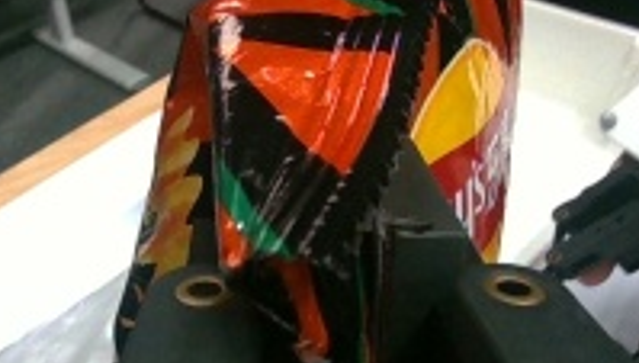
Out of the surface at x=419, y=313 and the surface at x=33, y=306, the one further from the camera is the surface at x=33, y=306.
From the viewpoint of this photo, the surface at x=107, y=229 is 0.478 m away.
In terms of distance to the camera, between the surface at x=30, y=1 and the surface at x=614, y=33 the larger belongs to the surface at x=30, y=1.
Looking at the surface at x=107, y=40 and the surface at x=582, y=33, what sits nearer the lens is the surface at x=582, y=33.
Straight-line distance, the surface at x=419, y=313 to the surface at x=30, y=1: 2.403 m.
